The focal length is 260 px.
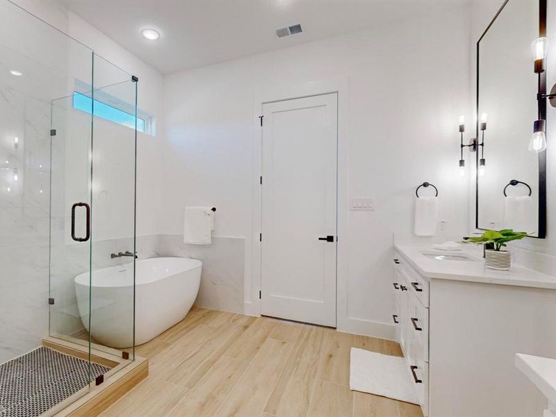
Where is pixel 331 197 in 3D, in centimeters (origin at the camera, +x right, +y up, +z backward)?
(52, 10, -249)

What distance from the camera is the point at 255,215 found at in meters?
2.78

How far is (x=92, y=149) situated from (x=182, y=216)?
143 cm

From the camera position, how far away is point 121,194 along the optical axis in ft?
7.62

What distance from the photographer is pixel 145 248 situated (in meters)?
3.08

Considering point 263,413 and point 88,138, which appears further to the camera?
point 88,138

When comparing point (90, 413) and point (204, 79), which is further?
point (204, 79)

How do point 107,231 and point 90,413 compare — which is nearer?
point 90,413

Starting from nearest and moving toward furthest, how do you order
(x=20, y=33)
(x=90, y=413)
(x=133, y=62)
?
(x=90, y=413) → (x=20, y=33) → (x=133, y=62)

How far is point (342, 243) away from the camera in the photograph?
2.44 m

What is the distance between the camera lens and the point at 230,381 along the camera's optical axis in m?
1.74

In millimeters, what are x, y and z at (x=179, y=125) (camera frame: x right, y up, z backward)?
(-1203, 1020, -3192)

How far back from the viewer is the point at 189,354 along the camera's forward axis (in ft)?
6.79

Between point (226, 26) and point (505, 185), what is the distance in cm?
261

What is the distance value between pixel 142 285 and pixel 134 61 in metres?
2.43

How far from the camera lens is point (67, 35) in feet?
6.96

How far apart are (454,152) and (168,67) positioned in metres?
3.20

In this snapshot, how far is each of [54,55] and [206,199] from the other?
5.71ft

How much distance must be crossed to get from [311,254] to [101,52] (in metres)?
2.84

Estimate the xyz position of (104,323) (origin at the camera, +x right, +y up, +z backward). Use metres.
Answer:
(-1.32, -0.87, -1.99)

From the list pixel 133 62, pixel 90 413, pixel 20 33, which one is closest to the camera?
pixel 90 413

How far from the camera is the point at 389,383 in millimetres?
1696

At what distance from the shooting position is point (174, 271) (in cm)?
293
